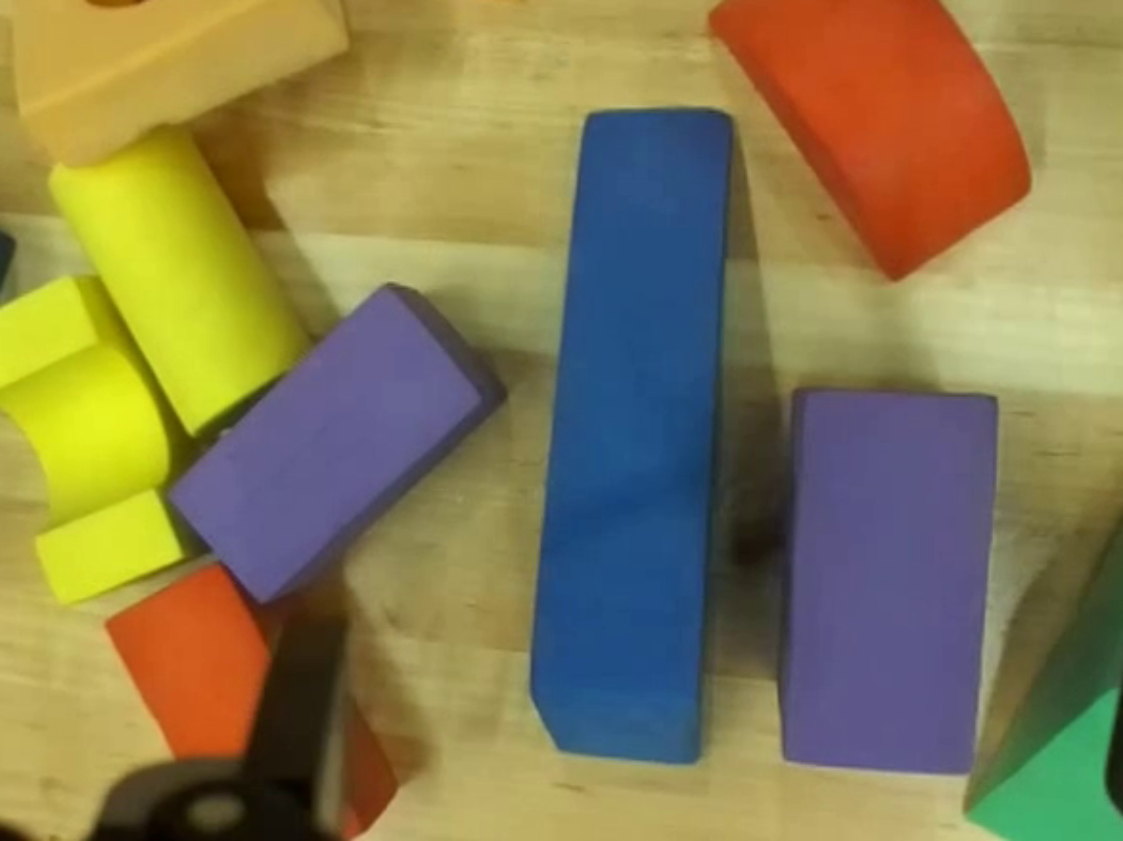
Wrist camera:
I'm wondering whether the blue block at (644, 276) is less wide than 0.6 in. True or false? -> false
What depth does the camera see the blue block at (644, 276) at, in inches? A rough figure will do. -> That's 13 in.
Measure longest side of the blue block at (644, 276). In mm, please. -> 156 mm end to end.
